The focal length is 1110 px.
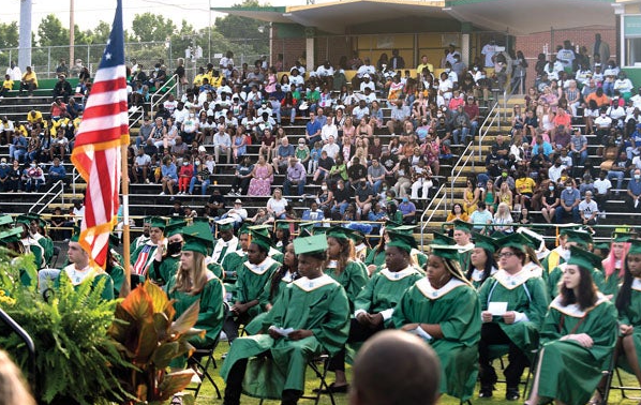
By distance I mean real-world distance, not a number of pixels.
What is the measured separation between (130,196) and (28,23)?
14.2 meters

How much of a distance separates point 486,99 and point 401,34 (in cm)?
748

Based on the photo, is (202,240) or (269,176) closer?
(202,240)

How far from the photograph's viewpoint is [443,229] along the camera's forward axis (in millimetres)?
19819

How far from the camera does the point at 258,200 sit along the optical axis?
90.1 feet

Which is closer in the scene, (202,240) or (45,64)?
(202,240)

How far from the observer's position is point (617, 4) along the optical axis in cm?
3032

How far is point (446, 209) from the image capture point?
82.6 ft

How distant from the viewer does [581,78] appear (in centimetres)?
2868

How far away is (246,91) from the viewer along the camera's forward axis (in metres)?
33.2

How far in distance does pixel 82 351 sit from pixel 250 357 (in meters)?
3.58

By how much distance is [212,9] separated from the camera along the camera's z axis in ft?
119

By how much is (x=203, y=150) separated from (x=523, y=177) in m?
8.97

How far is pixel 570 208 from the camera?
75.0 ft

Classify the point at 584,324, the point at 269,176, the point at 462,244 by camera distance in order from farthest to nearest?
the point at 269,176
the point at 462,244
the point at 584,324

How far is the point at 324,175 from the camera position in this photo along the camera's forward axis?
27232 mm

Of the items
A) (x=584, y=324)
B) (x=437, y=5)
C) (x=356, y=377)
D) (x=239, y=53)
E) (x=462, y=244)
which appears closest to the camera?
(x=356, y=377)

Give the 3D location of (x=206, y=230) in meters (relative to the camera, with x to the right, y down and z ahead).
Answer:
(-1.20, 0.30, 11.73)

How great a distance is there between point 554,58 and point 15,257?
82.0 ft

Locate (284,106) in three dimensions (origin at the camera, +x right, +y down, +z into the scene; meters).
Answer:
(-1.03, -2.76, 32.06)

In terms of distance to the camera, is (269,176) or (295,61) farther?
(295,61)

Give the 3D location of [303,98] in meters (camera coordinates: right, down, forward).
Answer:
(-0.48, -3.04, 32.41)

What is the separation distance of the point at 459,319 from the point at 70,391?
13.9ft
